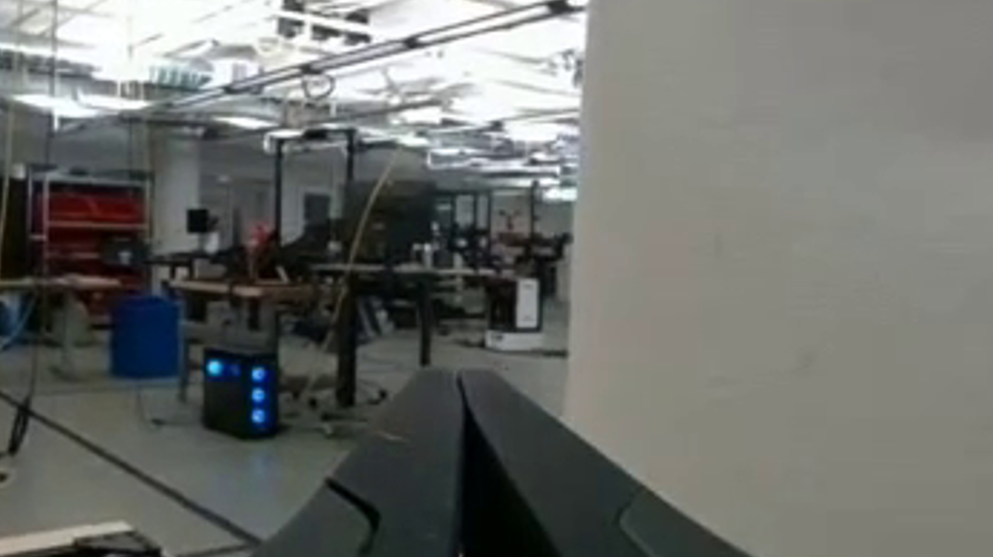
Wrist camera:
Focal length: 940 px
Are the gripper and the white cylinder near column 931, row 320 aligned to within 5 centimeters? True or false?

false

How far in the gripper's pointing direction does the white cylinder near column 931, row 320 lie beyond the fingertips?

5 centimeters

